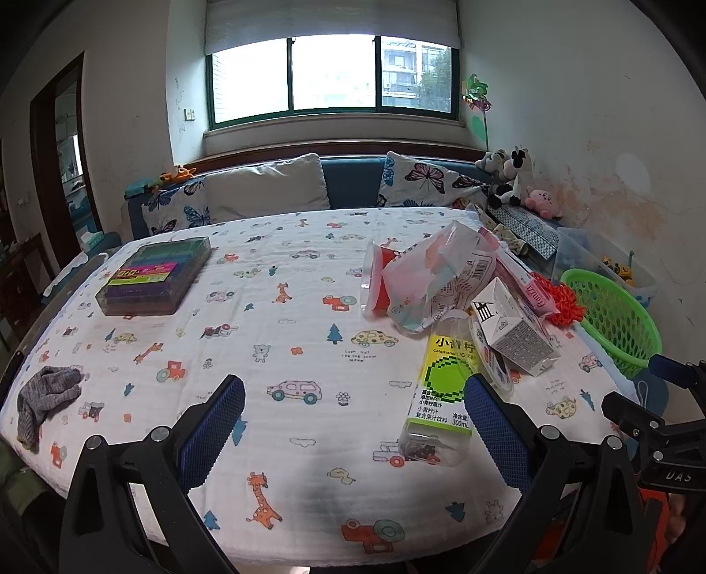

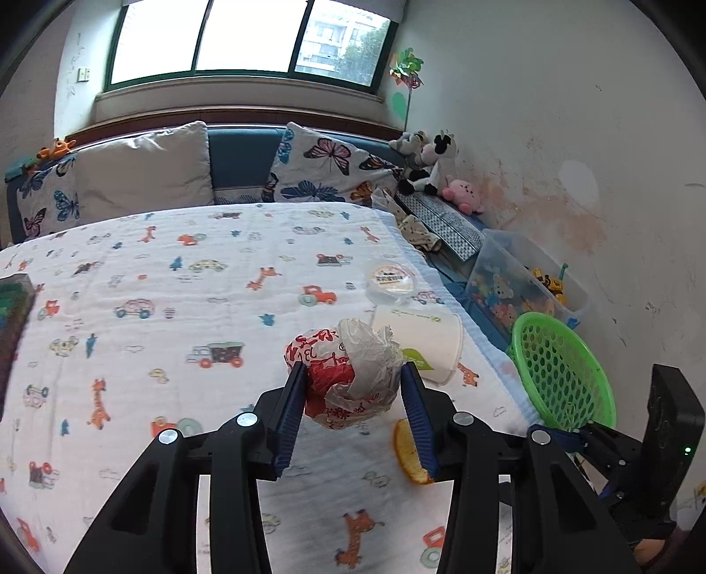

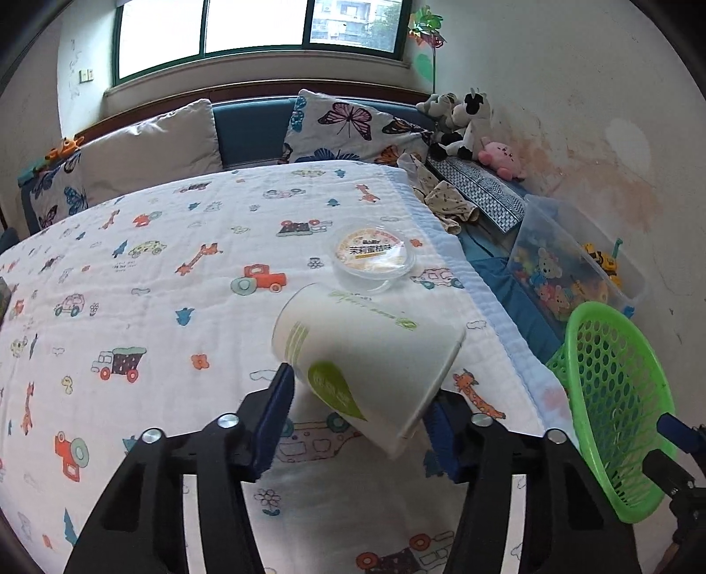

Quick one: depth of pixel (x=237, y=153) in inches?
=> Pixel (x=237, y=153) sits about 34.9 inches away.
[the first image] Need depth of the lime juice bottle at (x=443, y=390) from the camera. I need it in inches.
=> 7.9 inches.
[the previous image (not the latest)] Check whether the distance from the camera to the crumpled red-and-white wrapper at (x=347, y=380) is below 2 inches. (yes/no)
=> No
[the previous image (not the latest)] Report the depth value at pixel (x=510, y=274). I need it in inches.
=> Around 30.4 inches.
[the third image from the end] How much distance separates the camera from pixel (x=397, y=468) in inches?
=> Roughly 7.4 inches.
